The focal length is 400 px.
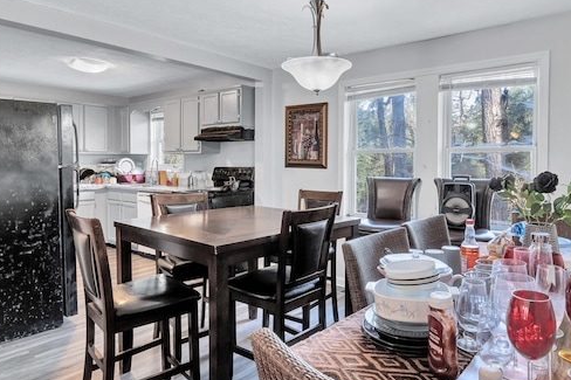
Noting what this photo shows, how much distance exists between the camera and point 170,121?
19.1ft

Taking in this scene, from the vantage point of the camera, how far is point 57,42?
3830 mm

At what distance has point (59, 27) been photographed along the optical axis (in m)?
3.04

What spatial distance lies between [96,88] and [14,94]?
968 millimetres

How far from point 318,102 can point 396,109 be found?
87 cm

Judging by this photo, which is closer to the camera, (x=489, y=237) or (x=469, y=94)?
(x=489, y=237)

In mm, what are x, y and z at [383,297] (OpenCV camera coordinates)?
(239, 262, 952)

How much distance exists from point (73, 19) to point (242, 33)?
125cm

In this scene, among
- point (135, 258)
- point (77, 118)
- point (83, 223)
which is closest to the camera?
point (83, 223)

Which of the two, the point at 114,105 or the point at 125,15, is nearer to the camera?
the point at 125,15

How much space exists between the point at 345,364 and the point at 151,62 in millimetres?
4317

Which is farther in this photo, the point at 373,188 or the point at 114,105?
the point at 114,105

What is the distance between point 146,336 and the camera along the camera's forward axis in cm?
291

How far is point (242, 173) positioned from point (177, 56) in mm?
1872

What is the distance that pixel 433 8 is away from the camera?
281 cm

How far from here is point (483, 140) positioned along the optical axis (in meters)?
3.32

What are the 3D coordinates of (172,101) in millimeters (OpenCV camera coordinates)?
(-1563, -1244, 5771)

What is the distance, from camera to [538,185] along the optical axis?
1.28m

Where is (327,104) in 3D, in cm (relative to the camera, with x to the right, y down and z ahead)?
(45, -91, 427)

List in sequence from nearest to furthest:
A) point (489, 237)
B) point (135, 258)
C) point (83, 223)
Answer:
point (83, 223) < point (489, 237) < point (135, 258)

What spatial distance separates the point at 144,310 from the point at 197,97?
4054 mm

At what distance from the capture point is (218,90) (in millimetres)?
5038

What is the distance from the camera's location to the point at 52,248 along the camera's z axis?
3.03m
